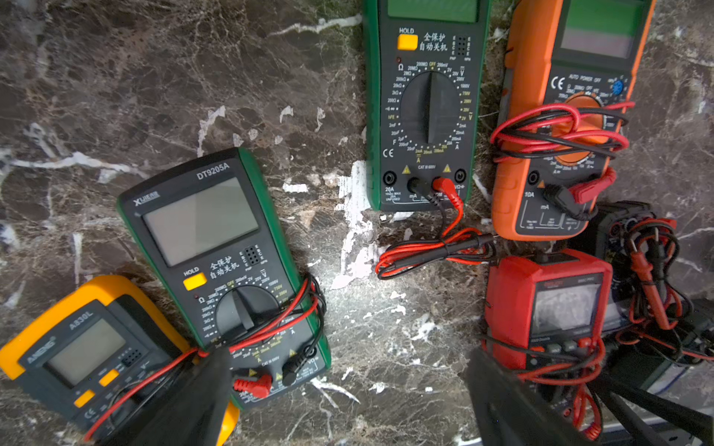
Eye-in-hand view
Query: Suppose someone at the camera is told the green multimeter seen at [224, 267] is leftward of the red multimeter seen at [541, 304]. Were they told the truth?
Result: yes
Query: Would the green multimeter seen at [224, 267] survive a crop that discards everything to the right of the gripper?
Result: yes
Query: If the gripper moved sideways into the red multimeter seen at [541, 304], which side of the gripper, left or right, would lead into the contact, as the camera sees it?
Result: right
